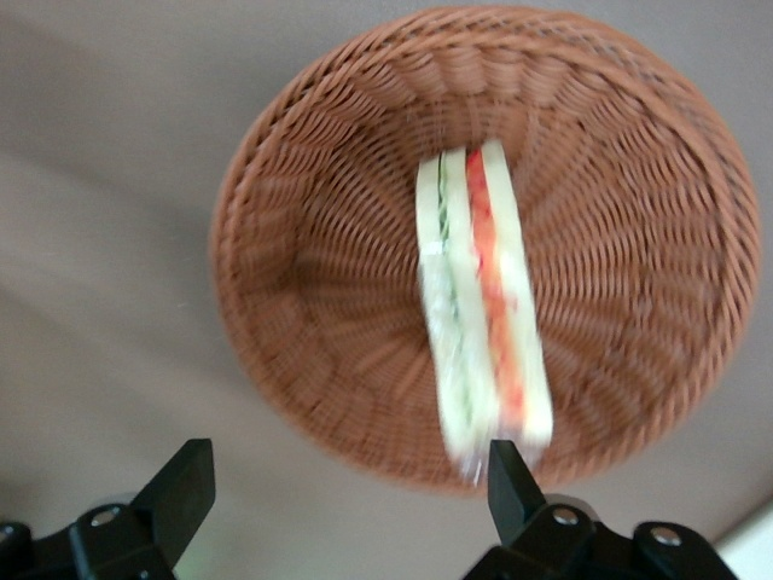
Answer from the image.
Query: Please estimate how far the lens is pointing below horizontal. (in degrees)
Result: Roughly 63°
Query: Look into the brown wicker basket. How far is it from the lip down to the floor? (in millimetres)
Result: Roughly 48 mm
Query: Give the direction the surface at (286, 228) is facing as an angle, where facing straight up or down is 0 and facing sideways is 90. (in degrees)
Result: Roughly 60°
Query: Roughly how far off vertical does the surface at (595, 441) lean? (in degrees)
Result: Roughly 32°
